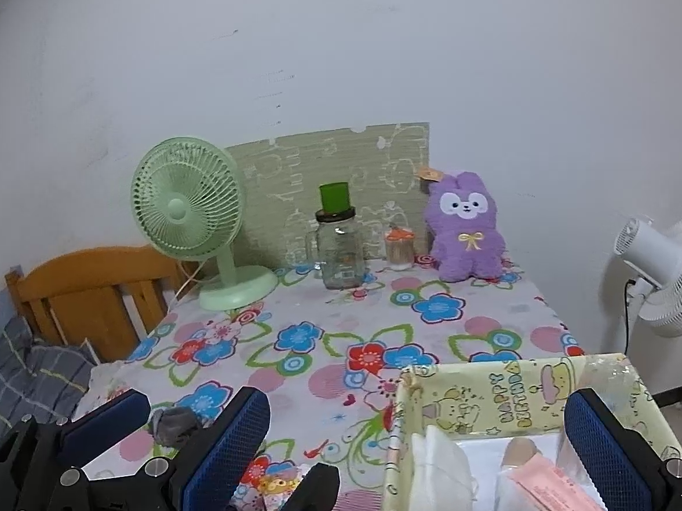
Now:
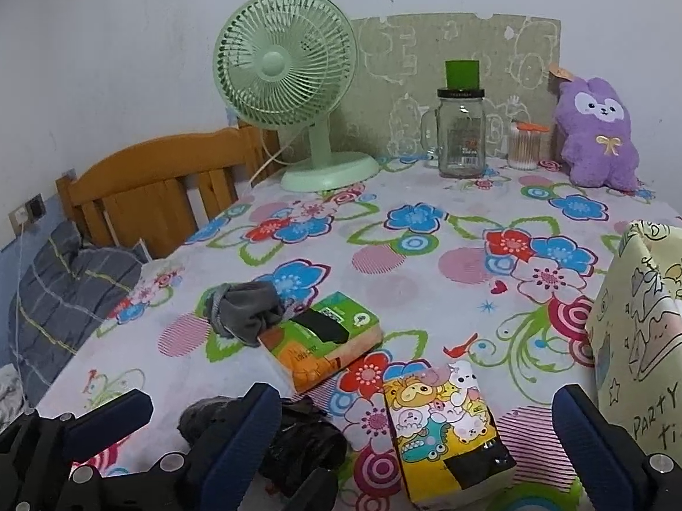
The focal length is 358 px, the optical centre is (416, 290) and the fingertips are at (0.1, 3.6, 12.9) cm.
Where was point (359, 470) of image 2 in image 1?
out of view
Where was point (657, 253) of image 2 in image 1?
[430, 385]
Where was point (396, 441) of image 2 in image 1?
out of view
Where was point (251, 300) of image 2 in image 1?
[177, 423]
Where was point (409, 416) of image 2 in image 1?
[272, 500]
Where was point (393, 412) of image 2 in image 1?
[265, 497]
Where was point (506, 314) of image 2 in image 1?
[351, 422]
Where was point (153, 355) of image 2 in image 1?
[117, 459]
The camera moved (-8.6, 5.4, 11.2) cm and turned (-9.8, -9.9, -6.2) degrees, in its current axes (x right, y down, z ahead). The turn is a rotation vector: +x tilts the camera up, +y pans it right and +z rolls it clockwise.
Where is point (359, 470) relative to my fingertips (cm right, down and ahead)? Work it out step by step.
In image 1: out of view, so can't triangulate
Depth ≈ 17.2 cm
Right of the camera ≈ -3.0 cm
Down from the camera ≈ 9.7 cm
From the fingertips = (right, down, depth) − fingertips = (-3.0, 9.7, 17.2) − (0.1, 3.6, 12.9) = (-3.1, 6.1, 4.3) cm
Would the fingertips close on that exact spot? no
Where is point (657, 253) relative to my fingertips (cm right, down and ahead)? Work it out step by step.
In image 1: (430, 385)
Lens distortion: too large to triangulate
Depth ≈ 17.5 cm
Right of the camera ≈ 14.2 cm
Down from the camera ≈ -2.1 cm
From the fingertips = (right, down, depth) − fingertips = (14.2, -2.1, 17.5) − (0.1, 3.6, 12.9) = (14.1, -5.7, 4.6) cm
Would the fingertips close on that exact spot? no
